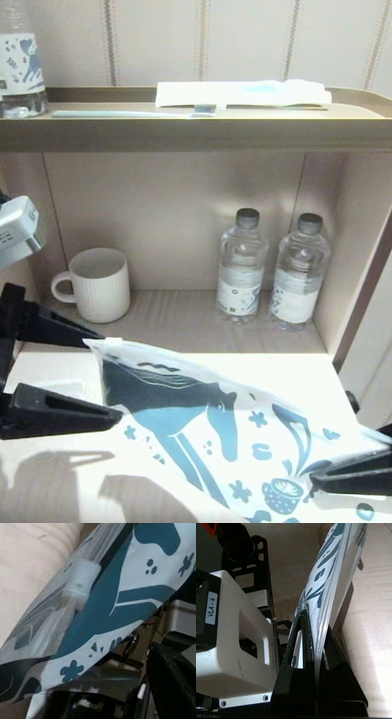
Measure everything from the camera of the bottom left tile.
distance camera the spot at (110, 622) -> 18 cm
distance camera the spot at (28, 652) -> 16 cm
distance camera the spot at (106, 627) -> 18 cm
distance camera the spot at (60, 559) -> 38 cm
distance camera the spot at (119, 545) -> 17 cm
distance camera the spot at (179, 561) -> 20 cm
